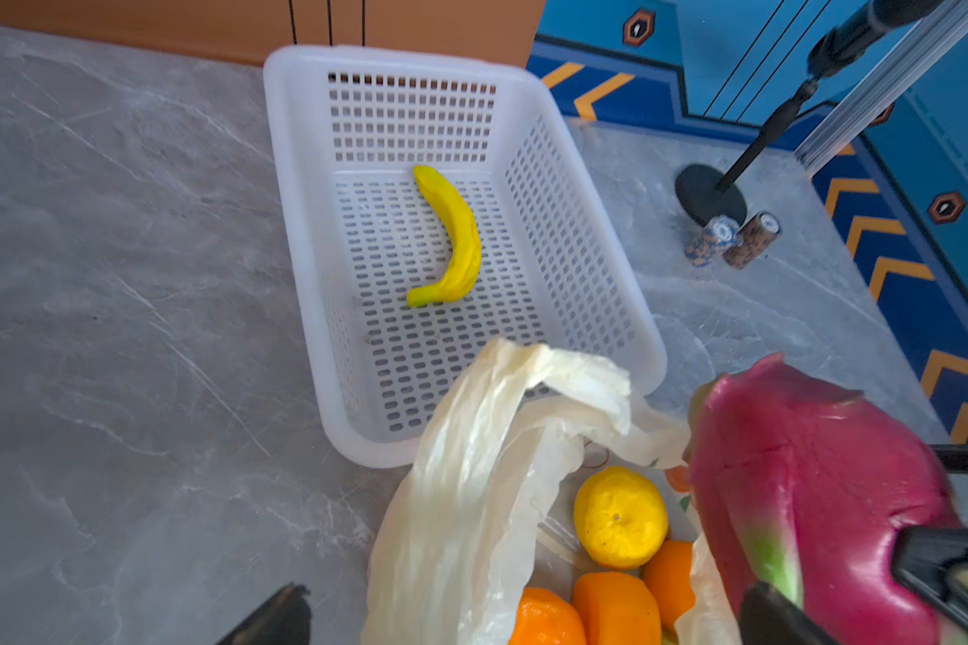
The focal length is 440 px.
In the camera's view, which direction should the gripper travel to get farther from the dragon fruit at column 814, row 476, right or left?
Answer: Left
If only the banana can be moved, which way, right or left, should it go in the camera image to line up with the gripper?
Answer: Right
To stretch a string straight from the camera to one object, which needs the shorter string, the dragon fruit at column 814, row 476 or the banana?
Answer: The dragon fruit
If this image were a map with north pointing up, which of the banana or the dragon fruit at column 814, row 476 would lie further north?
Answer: The banana
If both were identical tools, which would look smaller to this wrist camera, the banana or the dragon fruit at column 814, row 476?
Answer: The banana
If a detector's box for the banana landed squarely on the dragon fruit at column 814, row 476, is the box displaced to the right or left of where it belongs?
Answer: Right
